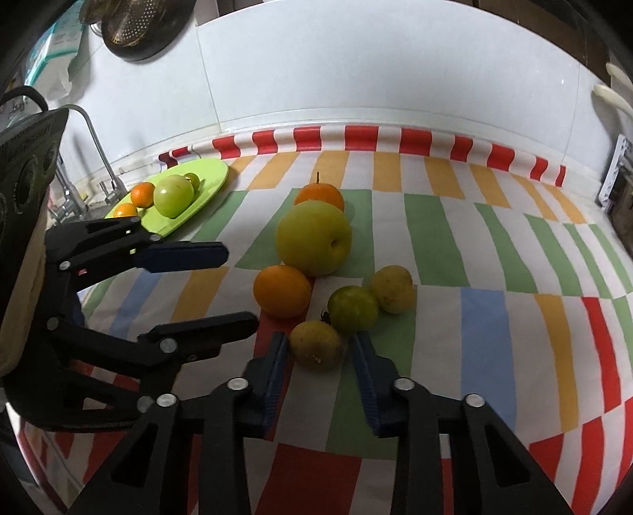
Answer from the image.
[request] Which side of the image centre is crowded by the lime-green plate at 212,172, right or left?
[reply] left
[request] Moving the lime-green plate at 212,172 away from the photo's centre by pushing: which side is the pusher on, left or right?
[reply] right
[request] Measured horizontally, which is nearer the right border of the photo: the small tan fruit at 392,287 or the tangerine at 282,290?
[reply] the small tan fruit
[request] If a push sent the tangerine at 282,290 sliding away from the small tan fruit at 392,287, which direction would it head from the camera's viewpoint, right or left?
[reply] left
